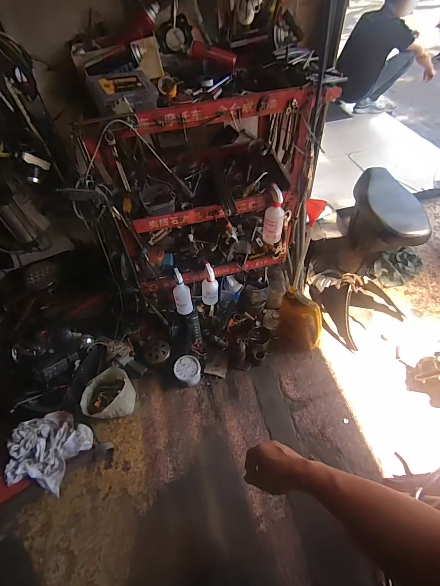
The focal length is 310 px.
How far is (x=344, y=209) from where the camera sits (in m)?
2.10

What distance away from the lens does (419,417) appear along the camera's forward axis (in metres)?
1.32

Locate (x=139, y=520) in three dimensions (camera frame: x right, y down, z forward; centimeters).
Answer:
(-30.1, 84.7, 114.2)

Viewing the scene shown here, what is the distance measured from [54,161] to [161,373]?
95.7 cm

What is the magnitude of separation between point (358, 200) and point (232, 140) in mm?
876

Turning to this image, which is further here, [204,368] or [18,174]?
[204,368]

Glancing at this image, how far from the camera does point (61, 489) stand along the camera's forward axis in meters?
1.18

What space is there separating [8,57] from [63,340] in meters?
0.98

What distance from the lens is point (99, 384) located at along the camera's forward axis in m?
1.29

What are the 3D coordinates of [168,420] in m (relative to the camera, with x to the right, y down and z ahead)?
(-0.225, 0.561, 1.350)

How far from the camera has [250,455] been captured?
0.54 meters

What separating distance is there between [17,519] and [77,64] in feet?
5.02

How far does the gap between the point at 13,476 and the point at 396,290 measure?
6.306 ft

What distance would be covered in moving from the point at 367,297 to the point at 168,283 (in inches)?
40.90

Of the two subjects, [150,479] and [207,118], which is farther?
[150,479]

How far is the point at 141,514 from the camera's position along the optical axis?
3.782ft

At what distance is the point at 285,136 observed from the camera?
3.644 feet

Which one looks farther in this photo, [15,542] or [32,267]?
[32,267]

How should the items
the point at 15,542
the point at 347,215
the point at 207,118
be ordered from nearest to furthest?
the point at 207,118 → the point at 15,542 → the point at 347,215

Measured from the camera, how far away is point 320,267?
5.877 ft

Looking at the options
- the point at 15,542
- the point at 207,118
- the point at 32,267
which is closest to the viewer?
the point at 207,118

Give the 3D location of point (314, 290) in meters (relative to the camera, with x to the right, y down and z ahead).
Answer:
(0.523, -0.014, 1.698)

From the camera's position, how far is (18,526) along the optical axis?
1.12 metres
